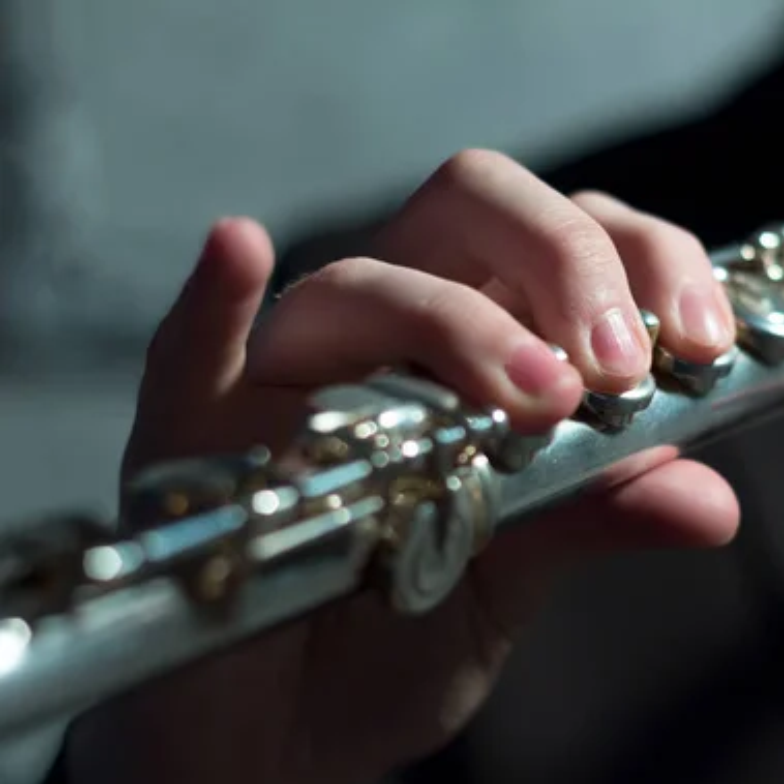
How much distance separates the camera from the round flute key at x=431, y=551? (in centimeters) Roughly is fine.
23 cm.
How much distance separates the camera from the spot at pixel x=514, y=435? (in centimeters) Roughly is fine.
24 cm.
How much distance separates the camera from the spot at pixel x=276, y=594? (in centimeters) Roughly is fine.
22 cm.
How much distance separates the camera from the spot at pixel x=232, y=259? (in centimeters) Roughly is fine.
24 cm.
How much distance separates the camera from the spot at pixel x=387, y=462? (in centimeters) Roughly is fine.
23 cm.
